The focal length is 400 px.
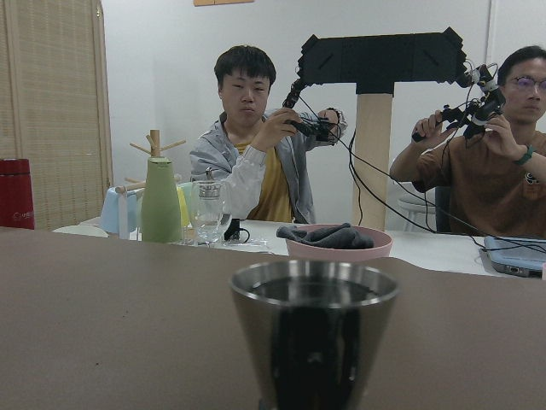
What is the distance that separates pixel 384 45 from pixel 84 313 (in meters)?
0.96

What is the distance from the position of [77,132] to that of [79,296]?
5.084 ft

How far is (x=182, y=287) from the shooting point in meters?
0.46

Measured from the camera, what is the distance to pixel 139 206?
840 millimetres

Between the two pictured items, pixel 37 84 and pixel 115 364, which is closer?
pixel 115 364

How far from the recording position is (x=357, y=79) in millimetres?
1080

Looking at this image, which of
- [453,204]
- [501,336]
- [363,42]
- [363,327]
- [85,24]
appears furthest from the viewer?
[85,24]

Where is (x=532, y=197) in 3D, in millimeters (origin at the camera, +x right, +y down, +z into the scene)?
(851, -31, 1299)

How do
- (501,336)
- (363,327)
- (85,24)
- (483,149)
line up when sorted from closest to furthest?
(363,327) → (501,336) → (483,149) → (85,24)

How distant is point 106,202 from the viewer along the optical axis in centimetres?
81.1

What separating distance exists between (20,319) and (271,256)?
1.025 ft

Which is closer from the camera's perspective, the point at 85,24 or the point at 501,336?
the point at 501,336

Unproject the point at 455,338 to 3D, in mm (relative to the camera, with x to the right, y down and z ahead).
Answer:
(160, 115, 347)

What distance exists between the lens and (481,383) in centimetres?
28.4

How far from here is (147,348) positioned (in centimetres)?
32.5

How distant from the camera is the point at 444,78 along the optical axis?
40.18 inches

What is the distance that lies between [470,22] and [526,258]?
1.73m

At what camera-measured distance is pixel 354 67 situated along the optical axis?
1.07m

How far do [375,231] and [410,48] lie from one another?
544 millimetres

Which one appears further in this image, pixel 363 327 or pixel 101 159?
pixel 101 159

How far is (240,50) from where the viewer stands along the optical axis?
1271 mm

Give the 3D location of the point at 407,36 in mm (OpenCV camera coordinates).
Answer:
(343, -439, 1018)

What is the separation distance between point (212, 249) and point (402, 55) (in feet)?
2.49
